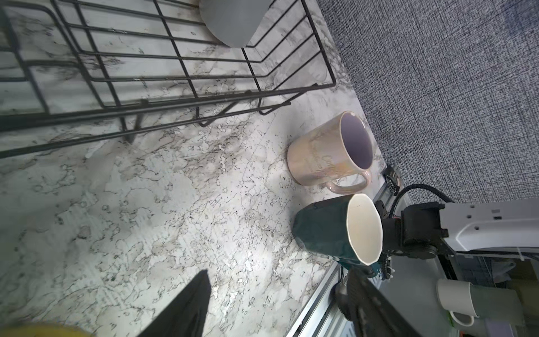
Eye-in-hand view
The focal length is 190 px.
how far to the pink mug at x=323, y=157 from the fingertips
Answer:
Distance is 20.3 centimeters.
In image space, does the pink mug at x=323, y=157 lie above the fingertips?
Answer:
Yes.
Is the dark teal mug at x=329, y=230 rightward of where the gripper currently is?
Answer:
Yes.
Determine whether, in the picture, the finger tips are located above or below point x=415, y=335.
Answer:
The finger tips appear above point x=415, y=335 in the picture.
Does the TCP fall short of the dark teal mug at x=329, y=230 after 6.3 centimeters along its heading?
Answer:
Yes.
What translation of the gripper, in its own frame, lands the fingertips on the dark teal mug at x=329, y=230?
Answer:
Move 6.8 centimeters to the right, 7.8 centimeters down and 11.9 centimeters forward.
